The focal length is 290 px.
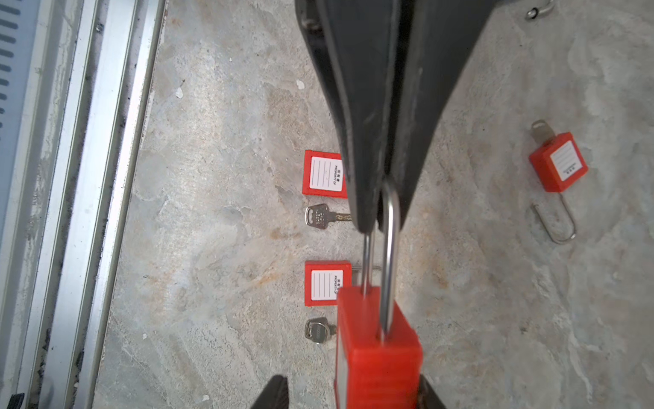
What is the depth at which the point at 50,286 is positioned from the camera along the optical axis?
0.273m

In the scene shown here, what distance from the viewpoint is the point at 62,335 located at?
272 millimetres

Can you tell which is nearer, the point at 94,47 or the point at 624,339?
the point at 94,47

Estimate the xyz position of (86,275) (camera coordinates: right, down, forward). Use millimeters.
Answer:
(-223, 63, 274)

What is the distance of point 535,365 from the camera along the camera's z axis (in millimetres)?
315

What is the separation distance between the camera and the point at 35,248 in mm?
267

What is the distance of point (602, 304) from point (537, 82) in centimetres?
25.6

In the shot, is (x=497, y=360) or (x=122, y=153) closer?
(x=122, y=153)

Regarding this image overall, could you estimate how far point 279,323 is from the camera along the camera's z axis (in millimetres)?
290

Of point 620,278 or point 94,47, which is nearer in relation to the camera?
point 94,47

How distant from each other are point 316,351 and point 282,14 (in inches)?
12.32

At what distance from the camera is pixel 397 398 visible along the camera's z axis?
0.072 meters

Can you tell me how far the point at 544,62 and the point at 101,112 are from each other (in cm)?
44.2

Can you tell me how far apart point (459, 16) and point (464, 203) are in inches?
10.96

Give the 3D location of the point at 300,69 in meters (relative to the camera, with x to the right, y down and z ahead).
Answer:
(-0.026, -0.120, 0.290)

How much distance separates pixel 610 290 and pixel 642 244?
66 millimetres

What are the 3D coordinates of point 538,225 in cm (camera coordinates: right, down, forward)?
(24.0, 2.3, 31.3)

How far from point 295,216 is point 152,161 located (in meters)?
0.139

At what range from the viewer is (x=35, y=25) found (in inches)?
10.52

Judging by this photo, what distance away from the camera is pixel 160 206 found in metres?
0.281

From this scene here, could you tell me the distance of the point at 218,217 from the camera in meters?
0.285
